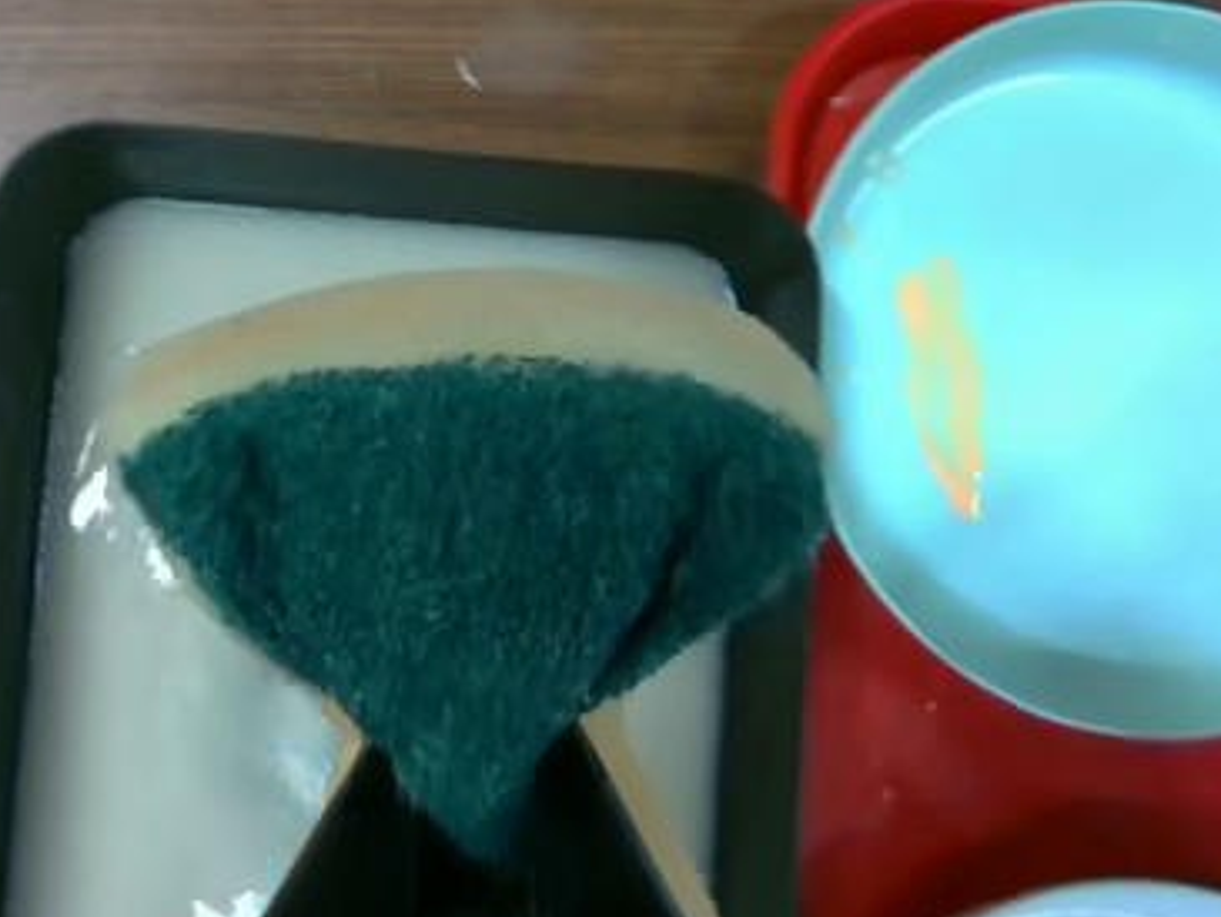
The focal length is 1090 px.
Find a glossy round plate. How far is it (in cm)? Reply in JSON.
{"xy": [1162, 356], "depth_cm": 28.9}
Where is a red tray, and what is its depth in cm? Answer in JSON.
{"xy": [975, 801], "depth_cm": 27.7}
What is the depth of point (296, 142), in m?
0.241
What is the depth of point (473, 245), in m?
0.280
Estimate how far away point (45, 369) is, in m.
0.263
